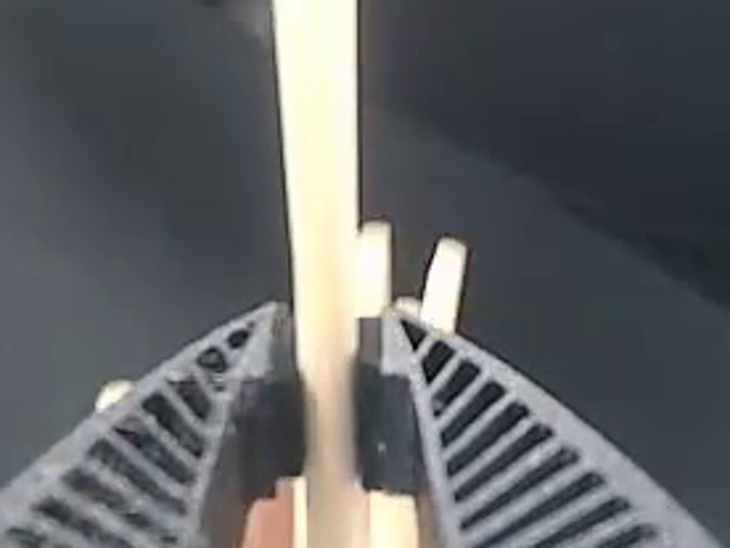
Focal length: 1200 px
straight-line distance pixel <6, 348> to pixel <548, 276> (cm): 17
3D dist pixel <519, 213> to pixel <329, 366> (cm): 31
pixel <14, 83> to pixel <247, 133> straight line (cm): 9
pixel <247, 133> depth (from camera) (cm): 43
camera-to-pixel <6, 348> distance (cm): 36
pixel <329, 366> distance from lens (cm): 13
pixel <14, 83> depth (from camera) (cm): 43
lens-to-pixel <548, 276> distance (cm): 41
